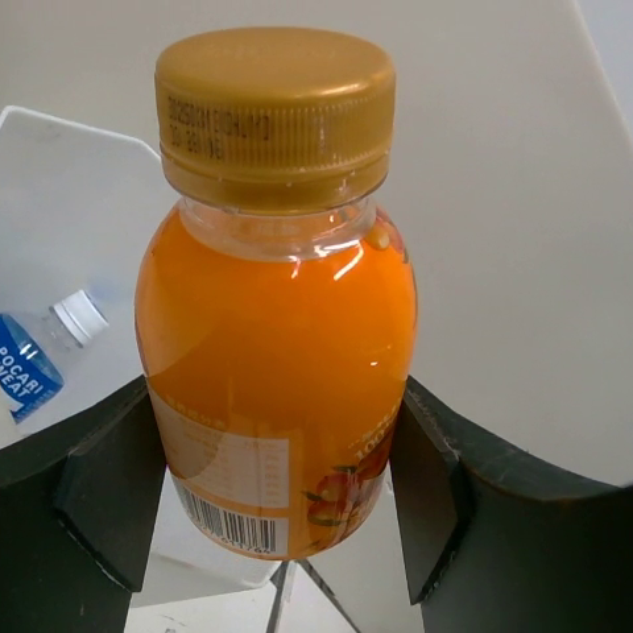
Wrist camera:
Held at the same distance in front of a wrist camera, which would block less of the view, the bottle near <276, 300> or the white cap near <83, 319>?
=> the white cap
When swapping the white cap near <83, 319> and the bottle near <276, 300>, which object travels toward the right of the frame: the bottle near <276, 300> or the white cap near <83, 319>?
=> the white cap
From one position equally far from both, which of the white cap near <83, 319> or the bottle near <276, 300> would still fit entirely in the frame at a tighter zoom?
=> the white cap
Suppose the white cap near <83, 319> stays put and the bottle near <276, 300> gets nudged toward it. Seen from the camera, does the bottle near <276, 300> slide right or left?
=> left
